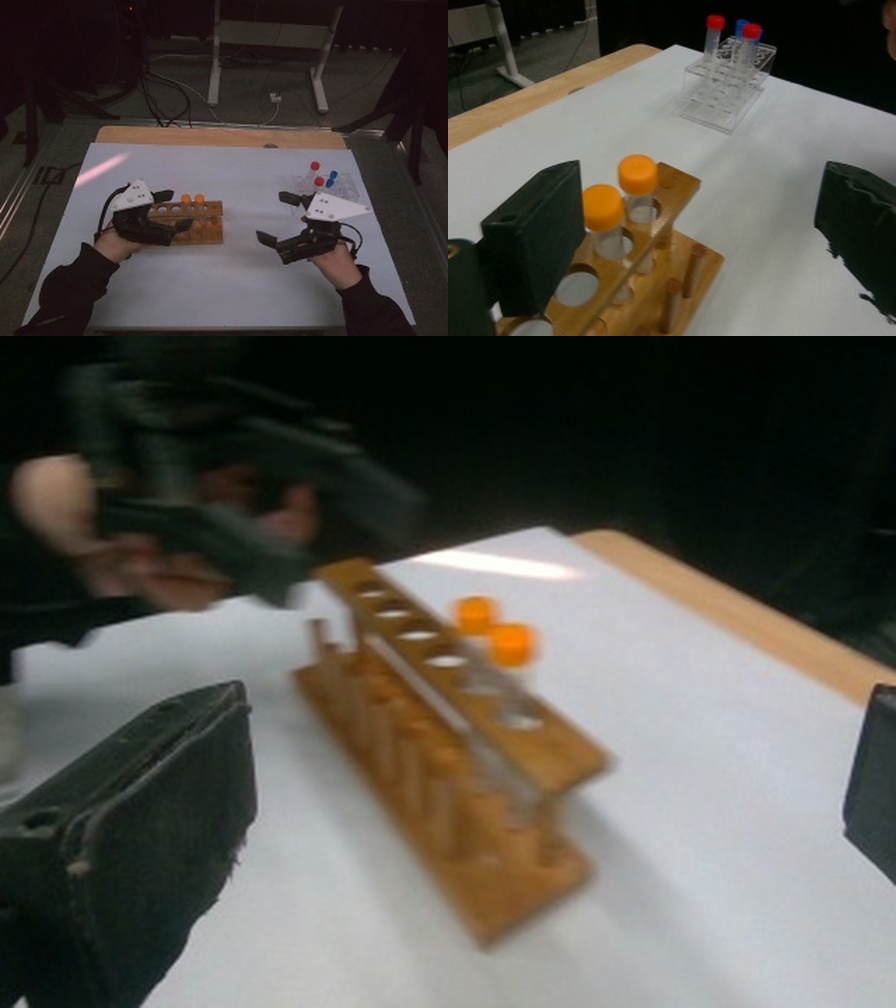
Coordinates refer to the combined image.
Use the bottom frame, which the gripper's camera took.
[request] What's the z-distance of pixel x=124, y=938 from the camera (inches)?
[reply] 2.6 in
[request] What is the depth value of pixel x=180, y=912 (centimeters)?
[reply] 7.5 cm
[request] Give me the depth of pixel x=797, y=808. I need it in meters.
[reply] 0.335 m
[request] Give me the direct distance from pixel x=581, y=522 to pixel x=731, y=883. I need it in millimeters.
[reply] 1485 mm
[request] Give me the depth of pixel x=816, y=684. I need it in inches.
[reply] 16.9 in
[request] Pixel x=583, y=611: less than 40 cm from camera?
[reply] no
